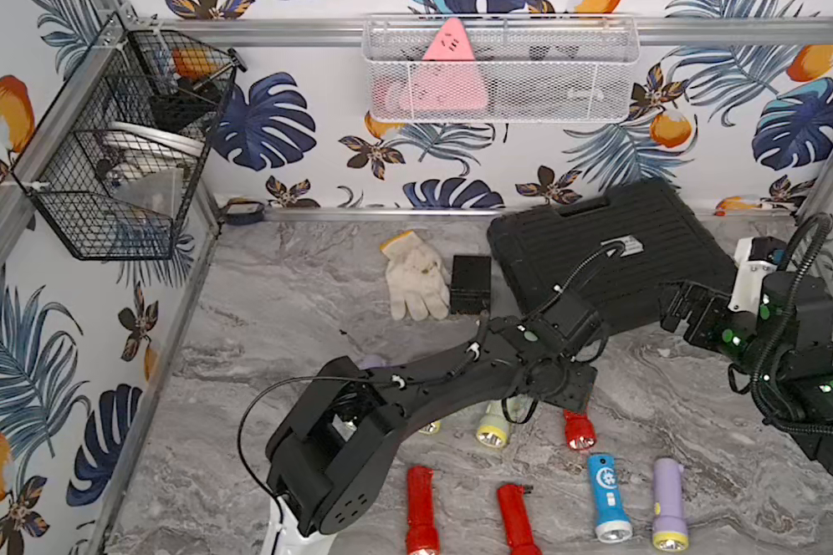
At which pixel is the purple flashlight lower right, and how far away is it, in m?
(670, 534), 0.822 m
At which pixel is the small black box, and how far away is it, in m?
(471, 291), 1.067 m
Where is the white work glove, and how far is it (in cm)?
(418, 283), 112.5 cm
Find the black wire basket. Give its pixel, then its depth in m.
(112, 171), 0.855 m
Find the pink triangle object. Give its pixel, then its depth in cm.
(435, 93), 90.5 cm
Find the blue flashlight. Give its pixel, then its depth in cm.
(613, 521), 83.5 cm
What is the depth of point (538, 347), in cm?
67.7
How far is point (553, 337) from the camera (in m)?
0.73
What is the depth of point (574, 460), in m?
0.92
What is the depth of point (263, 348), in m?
1.06
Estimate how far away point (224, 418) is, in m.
0.97
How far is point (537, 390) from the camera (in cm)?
70.9
